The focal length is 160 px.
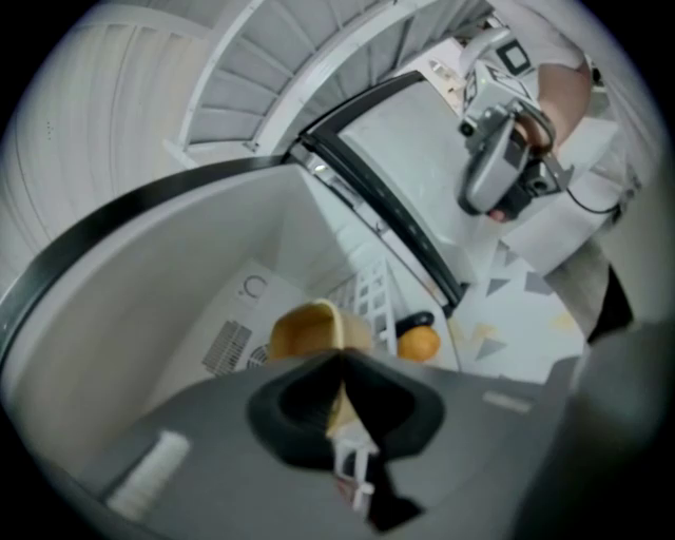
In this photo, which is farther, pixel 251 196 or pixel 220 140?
pixel 220 140

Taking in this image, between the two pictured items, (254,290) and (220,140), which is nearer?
(254,290)

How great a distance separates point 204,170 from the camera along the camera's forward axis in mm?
81

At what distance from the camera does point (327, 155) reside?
0.19 meters

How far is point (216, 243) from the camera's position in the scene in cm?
12.7

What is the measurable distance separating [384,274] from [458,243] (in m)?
0.20

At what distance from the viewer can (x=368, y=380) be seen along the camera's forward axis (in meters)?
0.08

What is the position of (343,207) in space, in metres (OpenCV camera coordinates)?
(0.006, -0.092, 0.227)

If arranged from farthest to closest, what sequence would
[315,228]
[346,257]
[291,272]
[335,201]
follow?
[291,272], [346,257], [315,228], [335,201]

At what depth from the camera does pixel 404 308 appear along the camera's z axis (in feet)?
1.11

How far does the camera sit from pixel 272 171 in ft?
0.48

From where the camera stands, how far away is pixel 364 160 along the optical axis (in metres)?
0.20

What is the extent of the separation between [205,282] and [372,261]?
0.814 feet

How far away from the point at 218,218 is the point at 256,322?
0.20 metres

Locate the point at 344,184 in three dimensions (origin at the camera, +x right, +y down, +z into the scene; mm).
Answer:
(7, -123, 212)

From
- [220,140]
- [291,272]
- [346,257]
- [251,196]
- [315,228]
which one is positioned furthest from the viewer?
[220,140]

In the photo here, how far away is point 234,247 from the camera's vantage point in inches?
7.05

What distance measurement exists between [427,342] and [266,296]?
317mm

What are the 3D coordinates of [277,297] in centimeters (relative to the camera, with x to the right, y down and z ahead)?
(-12.2, 5.7, 30.3)

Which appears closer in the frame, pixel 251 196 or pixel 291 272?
pixel 251 196

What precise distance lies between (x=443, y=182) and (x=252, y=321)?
43.9 cm

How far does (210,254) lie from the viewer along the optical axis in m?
0.13

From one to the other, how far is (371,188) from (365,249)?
9.9 cm
